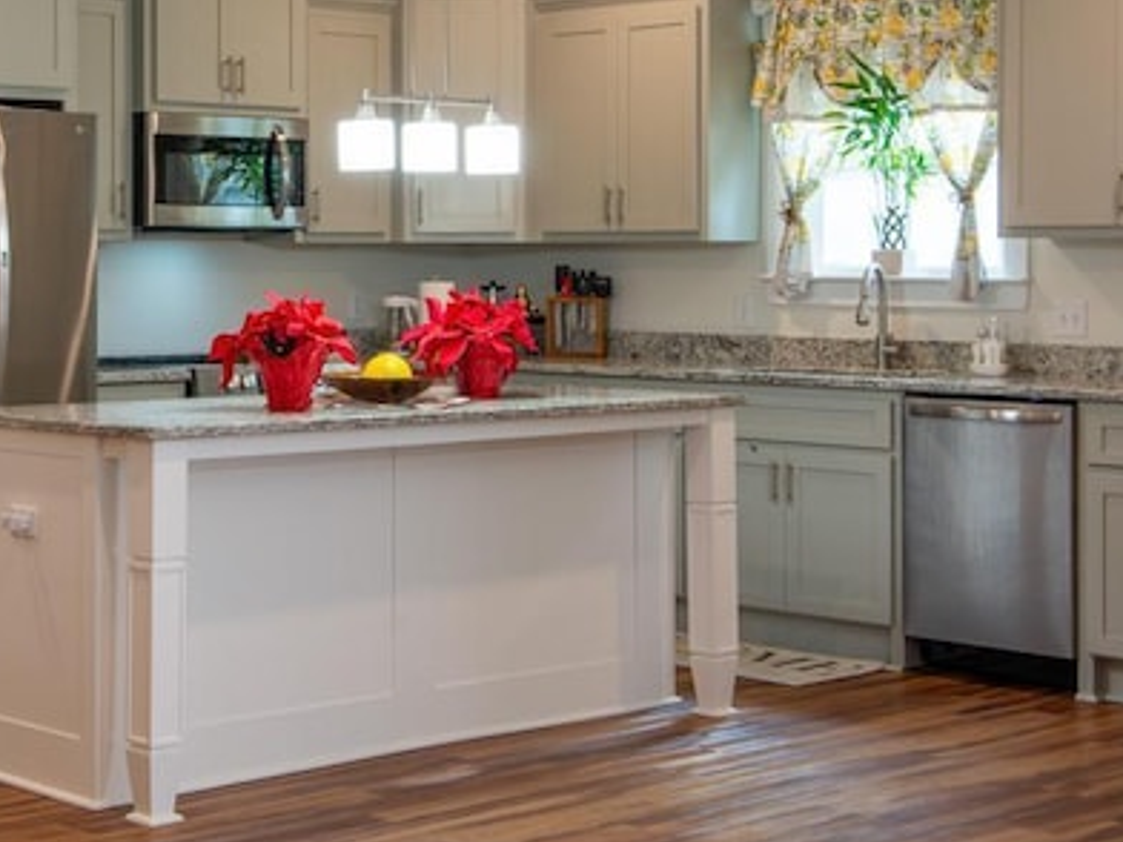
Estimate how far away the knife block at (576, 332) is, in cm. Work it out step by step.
Edges: (576, 296), (576, 360)
Actual size ≈ 23.6 cm
Apparent size = 360 - 296 = 64 px
Focal length ≈ 2300 px
Distance from the camera = focal length * actual size / apparent size = 2300 * 23.6 / 64 = 848.1 cm
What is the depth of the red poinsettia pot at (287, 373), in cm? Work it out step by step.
Edges: (299, 343), (298, 414)
Actual size ≈ 16.6 cm
Apparent size = sqrt((299 - 298)^2 + (414 - 343)^2) = 71 px
Distance from the camera = focal length * actual size / apparent size = 2300 * 16.6 / 71 = 537.7 cm
